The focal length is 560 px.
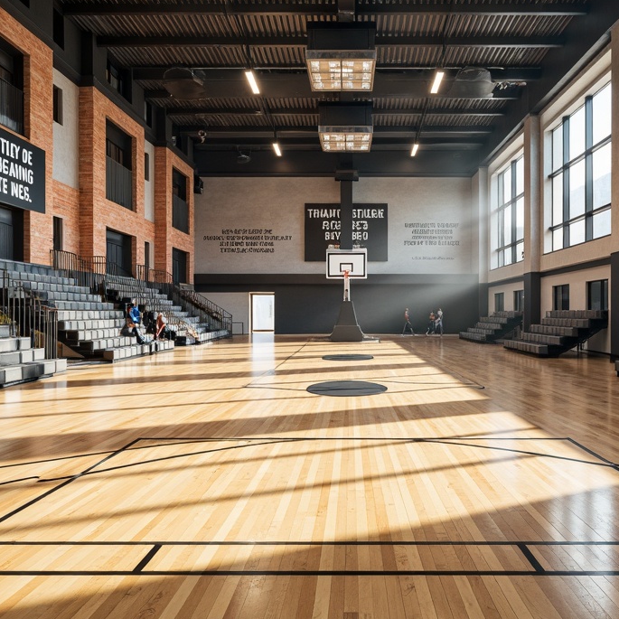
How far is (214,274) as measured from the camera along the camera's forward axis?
2368 centimetres

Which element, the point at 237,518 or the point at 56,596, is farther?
the point at 237,518

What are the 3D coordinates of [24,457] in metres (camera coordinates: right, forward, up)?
(-2.19, 4.55, -1.14)

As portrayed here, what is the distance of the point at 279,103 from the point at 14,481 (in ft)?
52.9

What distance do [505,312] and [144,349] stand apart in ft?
40.8

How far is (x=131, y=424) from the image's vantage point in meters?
5.82

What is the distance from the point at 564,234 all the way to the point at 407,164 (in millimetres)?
9206

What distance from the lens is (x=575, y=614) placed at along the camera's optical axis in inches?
83.1

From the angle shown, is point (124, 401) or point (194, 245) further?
point (194, 245)

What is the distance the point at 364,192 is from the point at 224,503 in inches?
833

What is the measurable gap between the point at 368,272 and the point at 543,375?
1419cm

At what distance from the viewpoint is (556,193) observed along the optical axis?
615 inches

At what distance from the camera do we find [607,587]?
7.51ft

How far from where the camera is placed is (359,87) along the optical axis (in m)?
12.7

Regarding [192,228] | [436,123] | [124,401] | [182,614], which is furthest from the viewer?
[192,228]

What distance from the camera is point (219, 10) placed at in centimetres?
1200

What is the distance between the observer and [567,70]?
12.9 metres

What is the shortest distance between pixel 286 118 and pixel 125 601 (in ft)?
61.9

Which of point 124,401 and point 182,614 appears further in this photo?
point 124,401

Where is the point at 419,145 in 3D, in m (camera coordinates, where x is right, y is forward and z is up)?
(4.42, 22.06, 6.52)

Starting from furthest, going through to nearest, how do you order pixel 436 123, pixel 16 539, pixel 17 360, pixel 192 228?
pixel 192 228, pixel 436 123, pixel 17 360, pixel 16 539

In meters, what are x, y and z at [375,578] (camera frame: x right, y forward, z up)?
(0.29, 2.44, -1.16)

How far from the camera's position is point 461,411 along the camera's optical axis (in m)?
6.28
